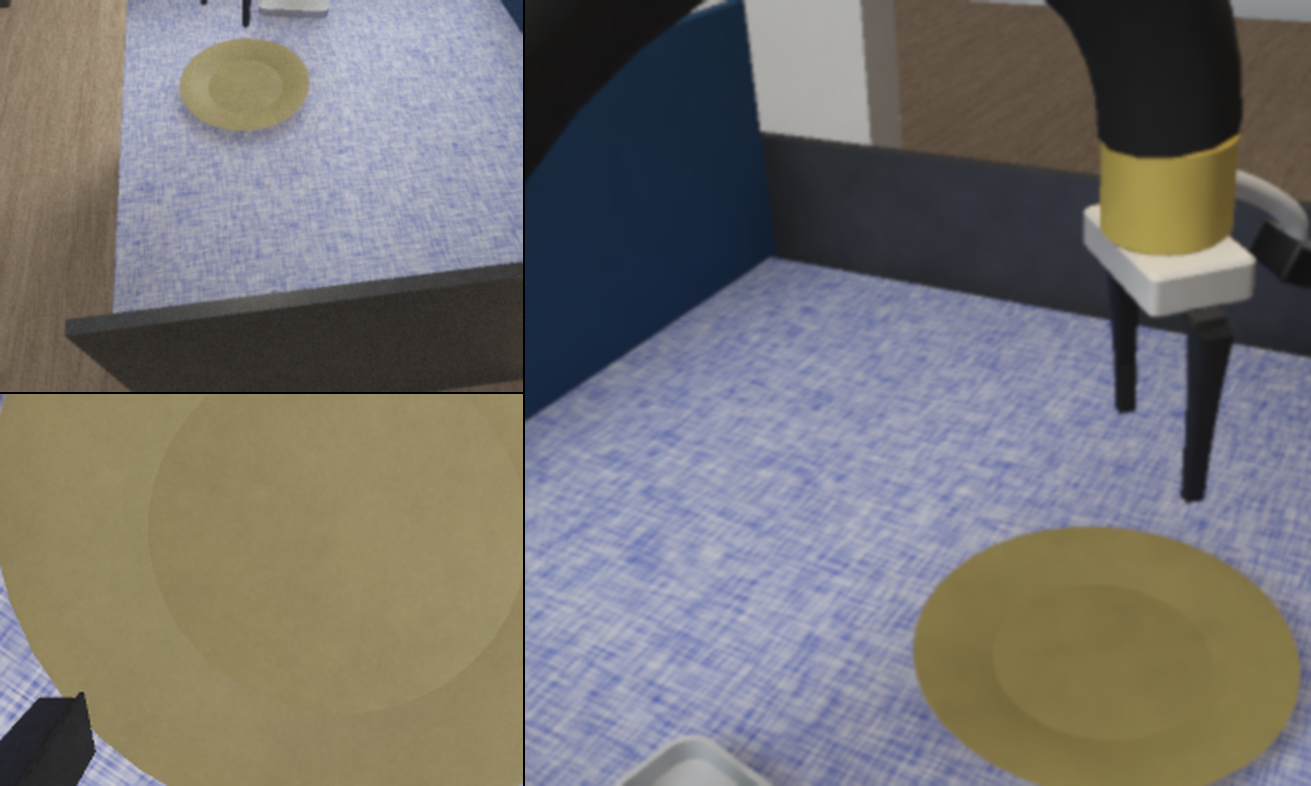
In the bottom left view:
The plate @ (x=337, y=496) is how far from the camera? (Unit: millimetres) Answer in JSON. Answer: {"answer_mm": 290}
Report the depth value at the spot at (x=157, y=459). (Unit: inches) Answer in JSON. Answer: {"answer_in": 11.6}
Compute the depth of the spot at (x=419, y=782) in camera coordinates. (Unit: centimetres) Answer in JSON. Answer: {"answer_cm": 32.1}
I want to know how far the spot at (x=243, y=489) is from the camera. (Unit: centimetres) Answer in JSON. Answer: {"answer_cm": 29.4}
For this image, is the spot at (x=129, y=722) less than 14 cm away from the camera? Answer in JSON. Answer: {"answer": false}
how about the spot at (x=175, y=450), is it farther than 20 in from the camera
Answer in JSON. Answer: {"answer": false}
